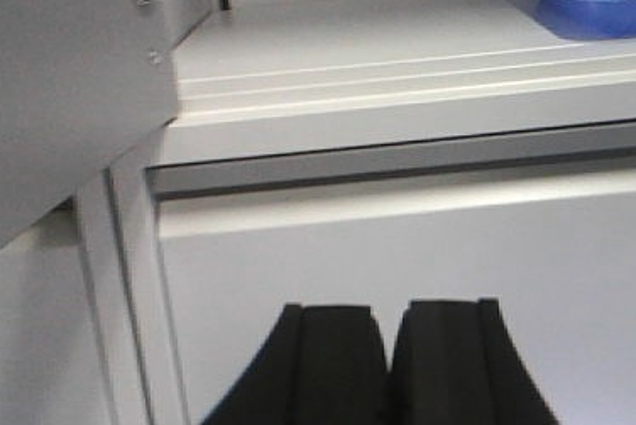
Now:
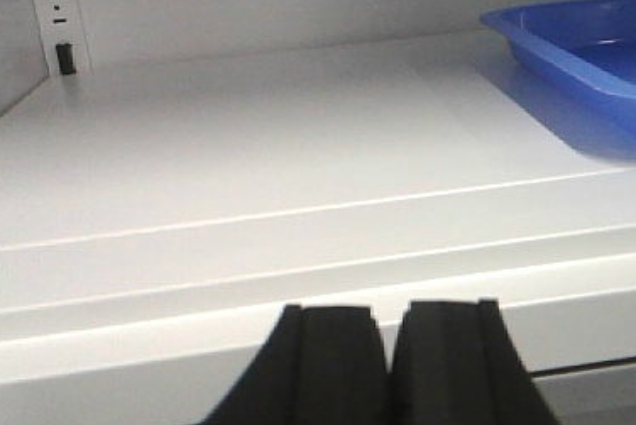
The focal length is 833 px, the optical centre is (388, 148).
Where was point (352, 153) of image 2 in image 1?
[426, 42]
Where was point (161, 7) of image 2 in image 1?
out of view
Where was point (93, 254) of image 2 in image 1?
[289, 78]
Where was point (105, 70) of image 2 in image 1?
[250, 7]
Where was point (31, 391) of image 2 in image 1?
[275, 124]
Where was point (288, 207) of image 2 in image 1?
[390, 62]
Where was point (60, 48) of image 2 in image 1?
out of view
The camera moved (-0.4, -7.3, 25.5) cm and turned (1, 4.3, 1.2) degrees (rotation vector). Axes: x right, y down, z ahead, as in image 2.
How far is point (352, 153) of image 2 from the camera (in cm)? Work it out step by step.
Same point in image 1: (426, 42)
Lens distortion: small
With the camera's turn undone = (426, 42) rotated by (-1, -4.3, -1.2) degrees = (361, 57)
Shift in y = 57 − 153 = -96 px
Pixels from centre = 57 − 148 = -91 px
Depth = (focal length × move down − pixels from centre × move ahead) ÷ shift = (833 × (-7.3) − (-91) × 25.5) ÷ (-96) = (-6080.9 − (-2320.5)) ÷ (-96) = -3760.4 ÷ (-96) = 39.2 cm
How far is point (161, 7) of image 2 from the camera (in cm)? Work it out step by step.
Same point in image 1: out of view, so can't triangulate
Depth by eye ≈ 63.6 cm
